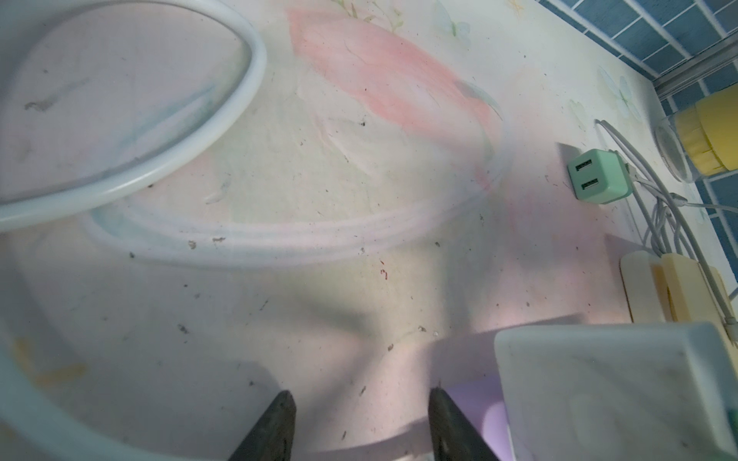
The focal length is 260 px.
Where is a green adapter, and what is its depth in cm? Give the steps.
Pixel: (598, 171)
Edge pixels: (591, 150), (608, 203)
Apparent size = √((608 - 591)² + (203 - 150)²) = 56 px
Real size ≈ 4.9 cm
Distance = focal length · real size / apparent size = 260 · 4.9 / 56 = 22.8 cm
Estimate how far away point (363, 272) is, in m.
0.124
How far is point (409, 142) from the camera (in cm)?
16.1
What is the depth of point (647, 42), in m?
0.424
